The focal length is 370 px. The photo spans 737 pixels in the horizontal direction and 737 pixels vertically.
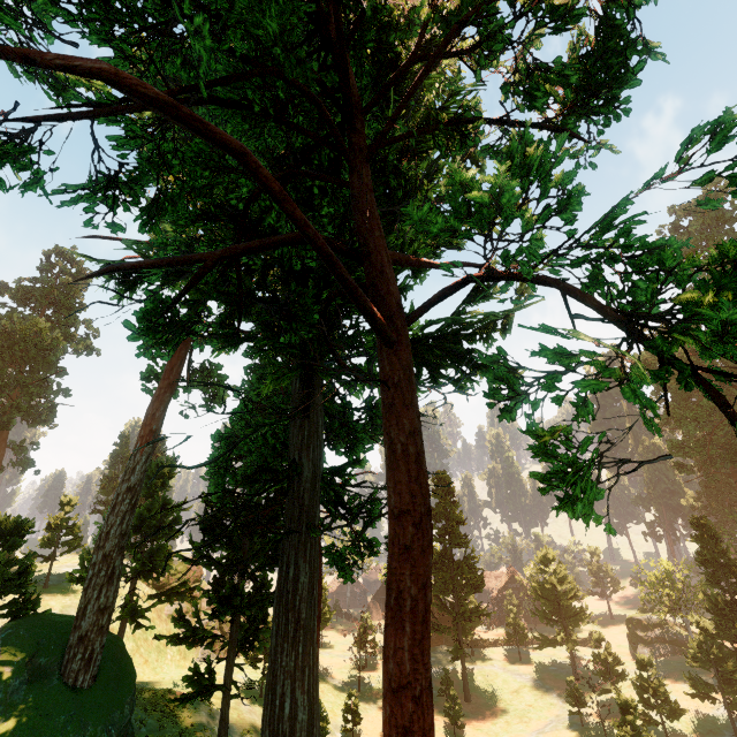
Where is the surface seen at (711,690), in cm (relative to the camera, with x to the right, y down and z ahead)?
(2696, 2533, 2900)

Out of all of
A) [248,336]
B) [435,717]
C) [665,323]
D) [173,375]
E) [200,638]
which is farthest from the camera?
[435,717]

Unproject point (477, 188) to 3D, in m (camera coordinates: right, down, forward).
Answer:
(0.89, -1.48, 3.03)

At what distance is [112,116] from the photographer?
402cm

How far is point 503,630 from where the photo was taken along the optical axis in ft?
202

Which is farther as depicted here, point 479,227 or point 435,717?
point 435,717

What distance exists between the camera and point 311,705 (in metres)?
10.7

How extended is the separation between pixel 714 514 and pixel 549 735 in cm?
3936

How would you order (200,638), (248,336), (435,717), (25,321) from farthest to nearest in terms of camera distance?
(25,321), (435,717), (200,638), (248,336)

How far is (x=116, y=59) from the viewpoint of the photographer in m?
4.29

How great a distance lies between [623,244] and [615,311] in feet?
1.98

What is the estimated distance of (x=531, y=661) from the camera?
158 feet

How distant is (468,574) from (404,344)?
154 feet

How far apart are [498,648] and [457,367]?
55.2 m

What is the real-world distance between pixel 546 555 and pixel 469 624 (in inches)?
507

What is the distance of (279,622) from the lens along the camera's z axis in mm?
11500

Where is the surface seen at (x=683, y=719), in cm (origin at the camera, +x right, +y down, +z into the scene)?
(2738, 3048, 3203)

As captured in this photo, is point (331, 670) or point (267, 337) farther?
point (331, 670)

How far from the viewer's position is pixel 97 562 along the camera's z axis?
768 inches

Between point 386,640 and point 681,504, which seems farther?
point 681,504

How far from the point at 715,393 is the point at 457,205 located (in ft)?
8.20

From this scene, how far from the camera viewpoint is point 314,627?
38.6 feet

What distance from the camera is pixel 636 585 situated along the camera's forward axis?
7200cm
